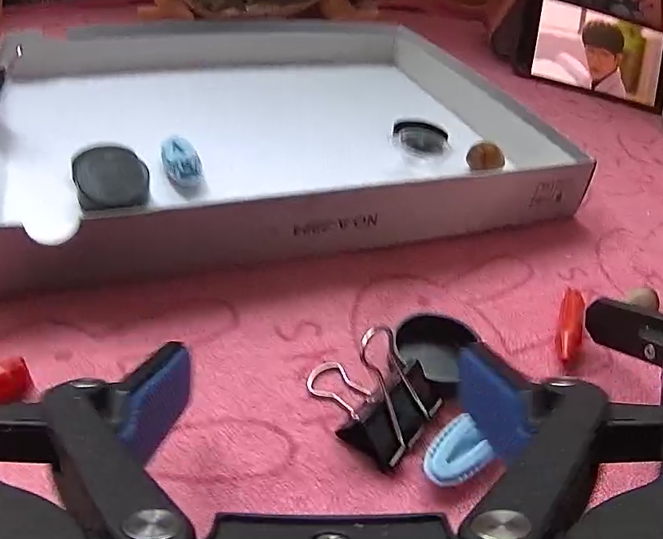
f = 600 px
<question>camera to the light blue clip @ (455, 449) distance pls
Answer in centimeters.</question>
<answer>around 17.5 centimeters</answer>
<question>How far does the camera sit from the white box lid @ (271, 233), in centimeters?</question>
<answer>around 23.2 centimeters</answer>
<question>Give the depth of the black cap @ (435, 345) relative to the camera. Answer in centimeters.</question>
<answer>around 21.5 centimeters</answer>
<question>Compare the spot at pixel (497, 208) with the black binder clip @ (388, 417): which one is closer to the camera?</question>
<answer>the black binder clip @ (388, 417)</answer>
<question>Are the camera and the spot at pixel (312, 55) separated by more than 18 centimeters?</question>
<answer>yep</answer>
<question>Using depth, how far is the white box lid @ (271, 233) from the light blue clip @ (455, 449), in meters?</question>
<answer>around 0.109 meters</answer>
